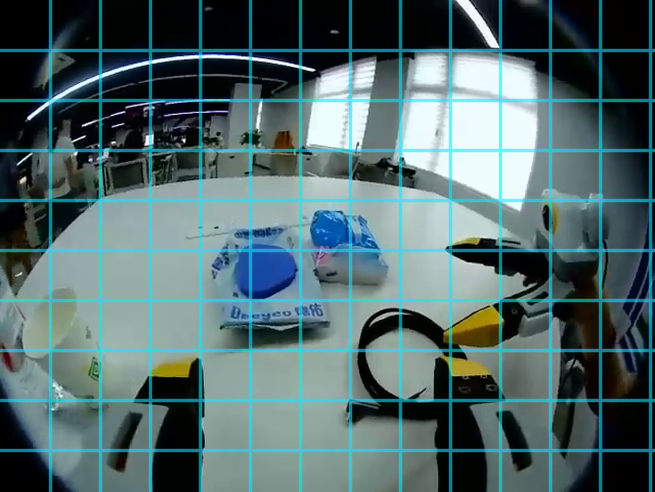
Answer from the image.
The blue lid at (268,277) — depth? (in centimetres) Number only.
25.1
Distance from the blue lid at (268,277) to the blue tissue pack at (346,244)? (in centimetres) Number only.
11.0
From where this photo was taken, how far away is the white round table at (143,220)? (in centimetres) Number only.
36.3
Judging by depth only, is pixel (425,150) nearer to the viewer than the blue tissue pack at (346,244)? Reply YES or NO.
NO
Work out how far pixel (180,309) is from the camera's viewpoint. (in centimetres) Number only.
20.0
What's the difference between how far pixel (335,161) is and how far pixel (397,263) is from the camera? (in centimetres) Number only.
201.8
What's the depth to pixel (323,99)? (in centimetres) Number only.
341.3
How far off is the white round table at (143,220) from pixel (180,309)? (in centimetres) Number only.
33.6
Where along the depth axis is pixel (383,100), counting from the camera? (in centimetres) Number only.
231.8
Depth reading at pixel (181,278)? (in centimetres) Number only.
24.4
